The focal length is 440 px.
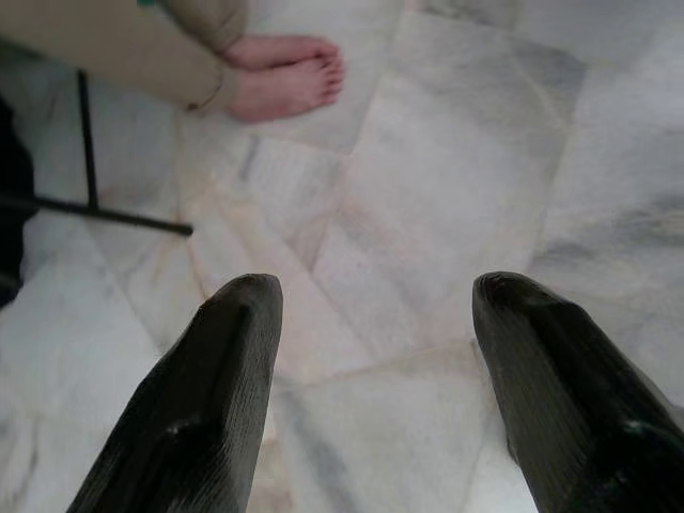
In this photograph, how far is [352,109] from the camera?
0.783m

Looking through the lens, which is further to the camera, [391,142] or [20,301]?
[20,301]

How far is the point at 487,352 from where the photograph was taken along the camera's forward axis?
97 millimetres

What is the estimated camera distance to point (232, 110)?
0.774 metres

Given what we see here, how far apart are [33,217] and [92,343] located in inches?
13.24

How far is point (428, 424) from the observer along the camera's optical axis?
0.651m

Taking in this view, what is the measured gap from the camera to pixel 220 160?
84.4 centimetres

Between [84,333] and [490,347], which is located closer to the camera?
[490,347]

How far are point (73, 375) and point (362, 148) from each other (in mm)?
729

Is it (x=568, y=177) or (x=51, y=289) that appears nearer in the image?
(x=568, y=177)

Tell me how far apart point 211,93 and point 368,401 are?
21.86 inches

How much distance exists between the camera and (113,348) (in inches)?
33.47

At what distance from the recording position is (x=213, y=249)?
81.9 cm

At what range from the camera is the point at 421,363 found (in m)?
0.666

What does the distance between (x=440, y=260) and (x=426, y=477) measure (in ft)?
1.075

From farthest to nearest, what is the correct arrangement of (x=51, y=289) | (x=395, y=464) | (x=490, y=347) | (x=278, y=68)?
(x=51, y=289)
(x=278, y=68)
(x=395, y=464)
(x=490, y=347)

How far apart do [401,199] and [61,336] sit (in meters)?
0.746

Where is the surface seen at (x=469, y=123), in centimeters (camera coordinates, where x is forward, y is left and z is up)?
(71.9, -21.5, 22.3)

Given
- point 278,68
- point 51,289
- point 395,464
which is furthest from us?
point 51,289

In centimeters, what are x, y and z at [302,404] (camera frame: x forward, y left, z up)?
(70.9, 6.3, -24.3)

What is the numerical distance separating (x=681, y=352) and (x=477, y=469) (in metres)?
0.325

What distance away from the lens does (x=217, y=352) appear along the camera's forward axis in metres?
0.066

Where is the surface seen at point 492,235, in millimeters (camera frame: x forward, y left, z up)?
(674, -237, 33)
